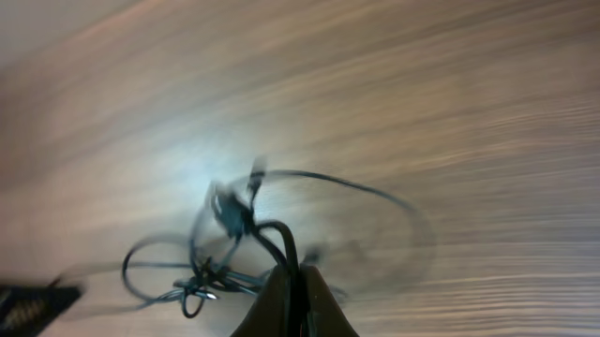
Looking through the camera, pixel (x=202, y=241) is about 16 in away.
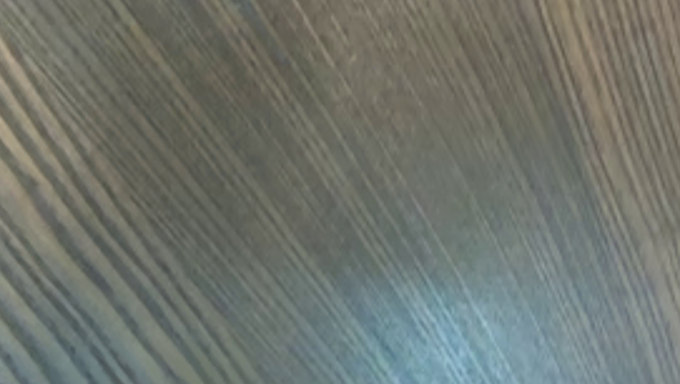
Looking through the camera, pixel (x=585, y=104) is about 10 in away.
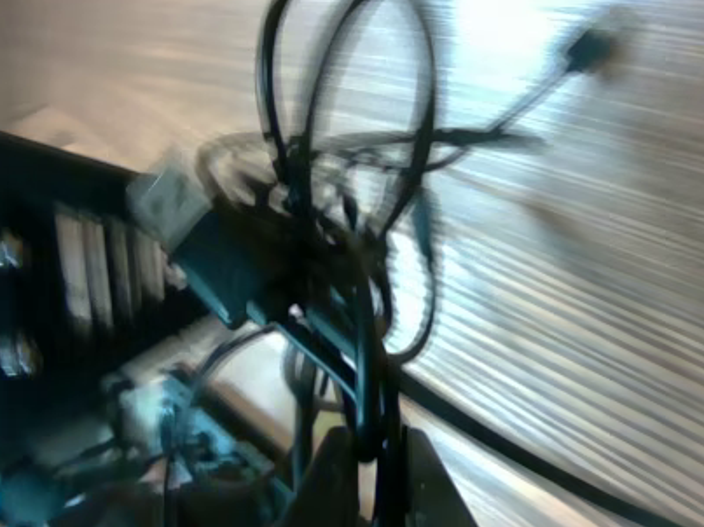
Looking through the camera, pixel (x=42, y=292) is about 4 in away.
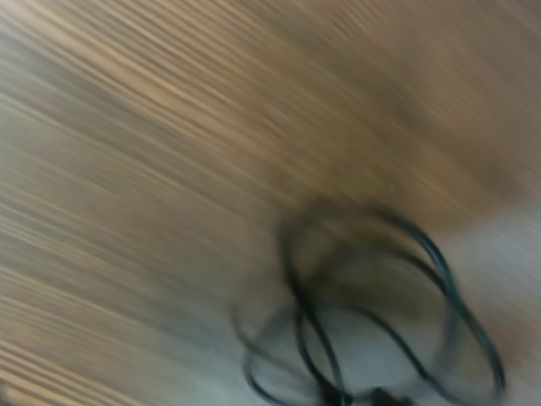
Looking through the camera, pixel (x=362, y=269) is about 9 in away.
